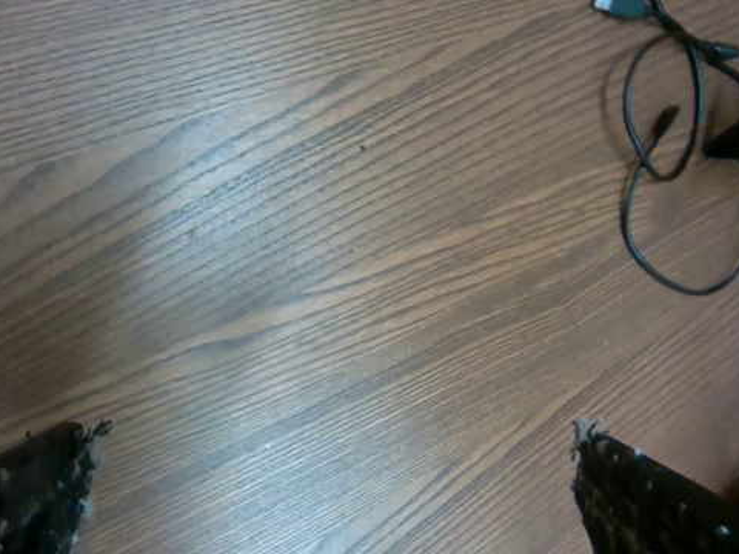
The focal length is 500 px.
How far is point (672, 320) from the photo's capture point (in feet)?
1.49

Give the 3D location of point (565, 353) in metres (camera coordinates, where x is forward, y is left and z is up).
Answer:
(0.408, -0.156, -0.061)

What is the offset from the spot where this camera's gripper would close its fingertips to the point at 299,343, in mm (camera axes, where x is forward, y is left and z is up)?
(224, 39, -9)

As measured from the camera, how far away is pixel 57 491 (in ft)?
0.27

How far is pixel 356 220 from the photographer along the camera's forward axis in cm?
32.7

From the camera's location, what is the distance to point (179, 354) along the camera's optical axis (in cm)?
29.0

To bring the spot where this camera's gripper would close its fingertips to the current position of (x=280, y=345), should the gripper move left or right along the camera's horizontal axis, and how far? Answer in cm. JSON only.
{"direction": "left", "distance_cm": 5.0}

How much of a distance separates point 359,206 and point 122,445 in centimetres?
20.4

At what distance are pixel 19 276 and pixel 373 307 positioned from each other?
207 mm

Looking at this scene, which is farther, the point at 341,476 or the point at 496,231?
the point at 496,231

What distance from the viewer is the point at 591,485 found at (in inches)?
3.68

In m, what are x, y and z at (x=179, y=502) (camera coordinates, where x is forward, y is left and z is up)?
(0.298, 0.116, -0.138)

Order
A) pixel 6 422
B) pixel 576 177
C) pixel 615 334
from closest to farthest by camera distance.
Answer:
1. pixel 6 422
2. pixel 576 177
3. pixel 615 334

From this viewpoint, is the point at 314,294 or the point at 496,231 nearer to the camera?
the point at 314,294

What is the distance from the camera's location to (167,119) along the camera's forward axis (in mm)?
277

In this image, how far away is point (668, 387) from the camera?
18.07 inches

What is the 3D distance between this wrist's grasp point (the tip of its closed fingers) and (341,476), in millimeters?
265

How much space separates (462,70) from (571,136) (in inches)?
4.17

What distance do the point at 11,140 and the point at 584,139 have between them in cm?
38.3

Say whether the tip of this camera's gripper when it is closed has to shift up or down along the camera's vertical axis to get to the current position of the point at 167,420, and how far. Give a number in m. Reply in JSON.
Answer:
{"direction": "down", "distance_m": 0.052}

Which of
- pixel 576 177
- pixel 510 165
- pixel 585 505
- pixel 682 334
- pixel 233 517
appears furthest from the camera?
pixel 682 334

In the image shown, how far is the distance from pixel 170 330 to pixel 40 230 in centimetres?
8.7

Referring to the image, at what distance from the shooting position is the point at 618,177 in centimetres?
41.3

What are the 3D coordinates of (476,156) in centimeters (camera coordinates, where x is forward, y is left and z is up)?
(35.9, -7.5, 8.5)

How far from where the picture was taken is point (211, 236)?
292 mm

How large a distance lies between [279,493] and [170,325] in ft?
0.43

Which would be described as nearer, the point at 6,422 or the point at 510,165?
the point at 6,422
